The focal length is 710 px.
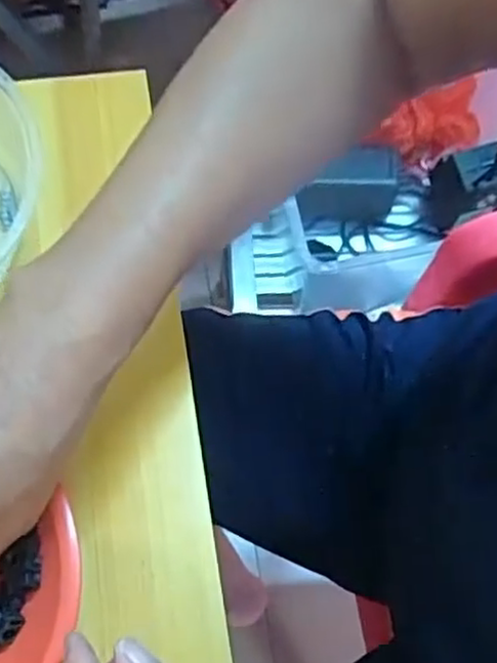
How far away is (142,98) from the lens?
48.9 cm

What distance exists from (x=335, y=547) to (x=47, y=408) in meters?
0.22

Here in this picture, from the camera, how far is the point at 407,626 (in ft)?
1.25

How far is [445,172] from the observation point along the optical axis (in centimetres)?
80.1

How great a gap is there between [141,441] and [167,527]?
0.152ft

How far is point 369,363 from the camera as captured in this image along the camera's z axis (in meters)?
0.48

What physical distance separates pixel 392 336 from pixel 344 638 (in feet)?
1.63

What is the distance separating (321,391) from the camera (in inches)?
18.22

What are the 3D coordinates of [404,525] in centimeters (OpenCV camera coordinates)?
(8.9, 11.3, 40.1)

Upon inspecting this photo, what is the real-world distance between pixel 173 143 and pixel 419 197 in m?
0.58

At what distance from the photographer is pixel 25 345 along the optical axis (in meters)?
0.26

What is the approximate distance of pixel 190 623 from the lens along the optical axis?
1.060ft

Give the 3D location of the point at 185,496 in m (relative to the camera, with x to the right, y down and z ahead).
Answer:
(-0.033, 0.088, 0.362)

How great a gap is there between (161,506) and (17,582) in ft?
0.28

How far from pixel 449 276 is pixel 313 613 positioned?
1.662 ft

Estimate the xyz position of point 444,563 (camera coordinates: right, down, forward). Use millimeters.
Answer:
(110, 132, 390)

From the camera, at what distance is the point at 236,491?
41.4cm

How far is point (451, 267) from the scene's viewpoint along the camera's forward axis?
0.51 meters
